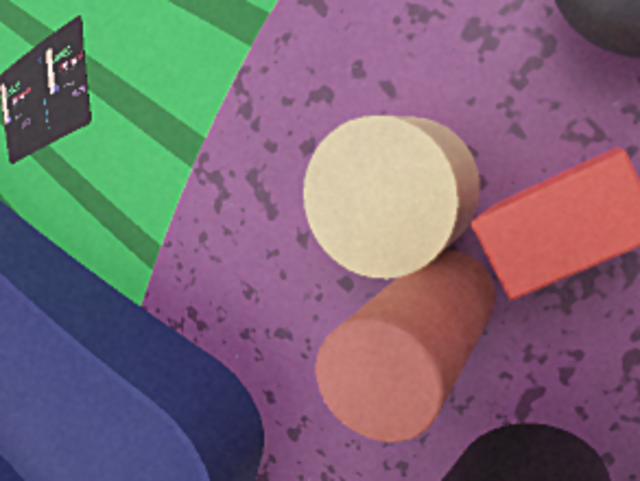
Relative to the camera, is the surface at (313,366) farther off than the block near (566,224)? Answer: yes
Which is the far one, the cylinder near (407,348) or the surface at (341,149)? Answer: The surface at (341,149), it's more distant.
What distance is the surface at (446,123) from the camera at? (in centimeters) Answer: That's 15.1 cm.
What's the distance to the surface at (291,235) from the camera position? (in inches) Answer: It's roughly 7.3 in from the lens.
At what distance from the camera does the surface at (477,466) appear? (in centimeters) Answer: The surface at (477,466) sits about 13.5 cm away.
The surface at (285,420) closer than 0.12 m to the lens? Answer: no
